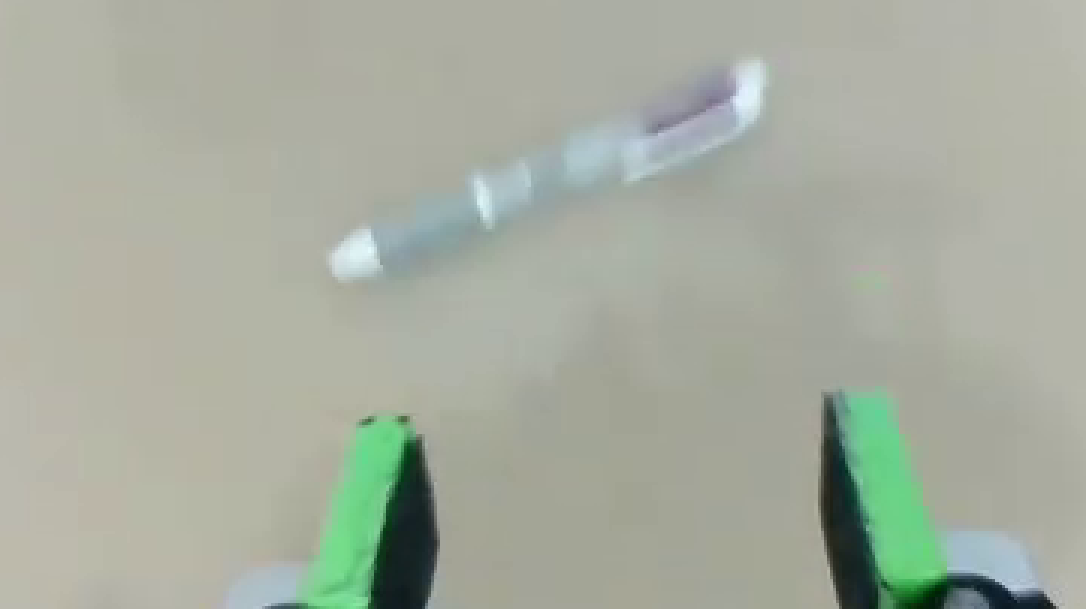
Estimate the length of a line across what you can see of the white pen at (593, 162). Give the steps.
Physical span ~ 14.4 cm
Edges: (334, 271), (765, 90)
Span in the image = sqrt((765 - 334)**2 + (271 - 90)**2) = 467 px
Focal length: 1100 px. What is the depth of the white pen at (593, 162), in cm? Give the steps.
Distance from the camera = focal length * physical span / span in the image = 1100 * 14.4 / 467 = 33.9 cm
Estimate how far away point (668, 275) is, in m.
0.334
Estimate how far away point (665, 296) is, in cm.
33.3
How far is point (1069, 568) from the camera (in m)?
0.324
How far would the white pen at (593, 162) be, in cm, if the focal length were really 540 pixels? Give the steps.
Distance from the camera = focal length * physical span / span in the image = 540 * 14.4 / 467 = 16.7 cm
